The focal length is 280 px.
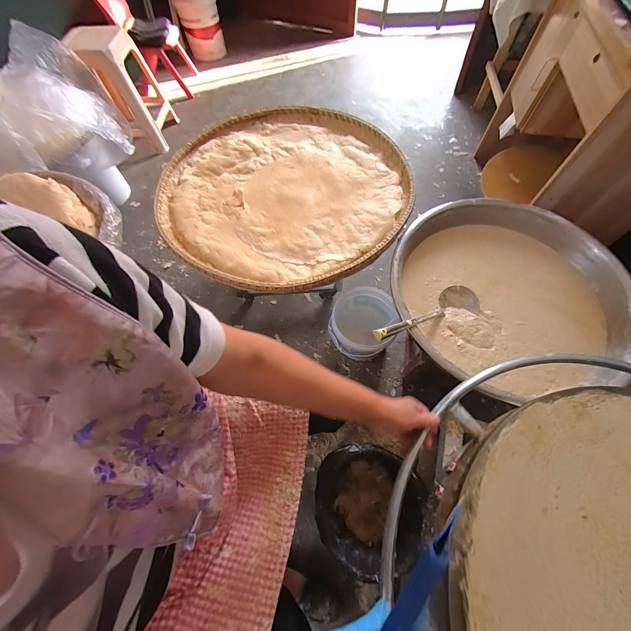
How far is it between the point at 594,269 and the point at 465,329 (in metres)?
0.35

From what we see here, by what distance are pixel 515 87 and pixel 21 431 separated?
1.71 metres

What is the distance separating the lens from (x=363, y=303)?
1.07m

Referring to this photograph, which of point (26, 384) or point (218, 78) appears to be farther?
point (218, 78)

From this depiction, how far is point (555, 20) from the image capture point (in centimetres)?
92.3

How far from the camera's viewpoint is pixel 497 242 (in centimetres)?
82.4

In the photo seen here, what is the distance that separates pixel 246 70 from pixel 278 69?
252 millimetres

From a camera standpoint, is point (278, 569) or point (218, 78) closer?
point (278, 569)

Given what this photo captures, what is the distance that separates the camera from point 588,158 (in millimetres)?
747

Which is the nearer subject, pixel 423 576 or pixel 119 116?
pixel 423 576

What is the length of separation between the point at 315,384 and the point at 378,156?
897 millimetres

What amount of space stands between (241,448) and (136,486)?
1.076 feet

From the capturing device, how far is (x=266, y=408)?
508mm

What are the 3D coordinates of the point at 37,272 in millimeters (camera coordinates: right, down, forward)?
(-157, -24, 161)

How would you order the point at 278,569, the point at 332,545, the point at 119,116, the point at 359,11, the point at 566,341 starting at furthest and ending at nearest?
the point at 359,11 > the point at 119,116 > the point at 566,341 > the point at 332,545 > the point at 278,569

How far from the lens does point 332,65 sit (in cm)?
211.1

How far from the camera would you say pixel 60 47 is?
4.136 feet

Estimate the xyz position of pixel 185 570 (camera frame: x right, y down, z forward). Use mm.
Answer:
(-189, 373, 419)

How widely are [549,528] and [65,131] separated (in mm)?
1795

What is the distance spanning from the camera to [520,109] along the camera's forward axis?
3.502 feet

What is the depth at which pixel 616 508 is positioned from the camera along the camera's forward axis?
14.59 inches

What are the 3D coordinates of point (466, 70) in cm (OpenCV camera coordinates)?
(84.7, -137.0, 153.7)

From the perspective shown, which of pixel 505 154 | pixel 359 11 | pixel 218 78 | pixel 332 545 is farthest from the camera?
pixel 218 78
